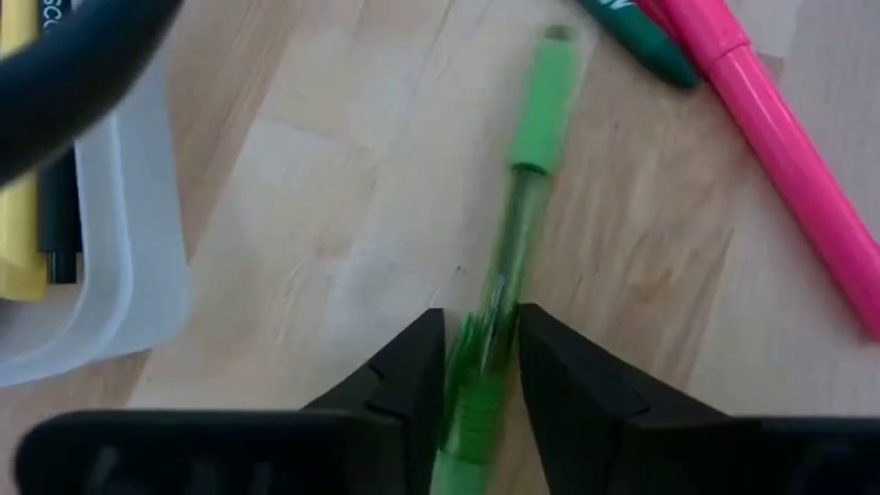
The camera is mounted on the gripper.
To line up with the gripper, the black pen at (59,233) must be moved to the right in this image.
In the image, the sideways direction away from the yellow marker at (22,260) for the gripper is right.
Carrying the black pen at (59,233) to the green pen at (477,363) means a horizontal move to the right in the frame.
